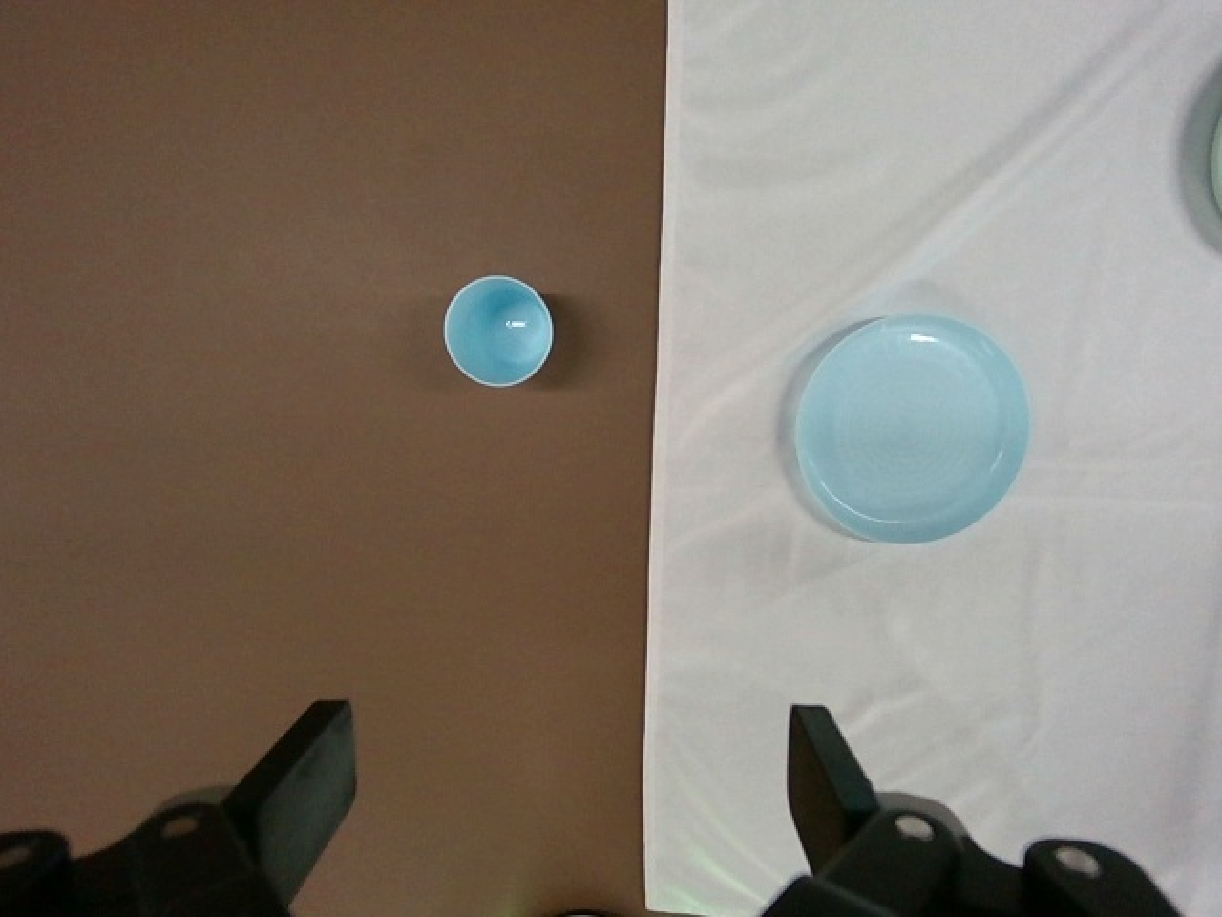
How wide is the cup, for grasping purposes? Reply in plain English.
The width of the cup is 8.6cm.
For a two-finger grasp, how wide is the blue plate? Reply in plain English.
The physical width of the blue plate comes out to 18.9cm.
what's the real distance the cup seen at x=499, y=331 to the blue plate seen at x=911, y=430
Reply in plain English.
The cup and the blue plate are 34.4cm apart.
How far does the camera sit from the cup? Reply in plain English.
The range from the camera to the cup is 59.8cm.
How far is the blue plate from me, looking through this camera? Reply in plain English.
The estimated depth of the blue plate from the camera is 60.1cm.
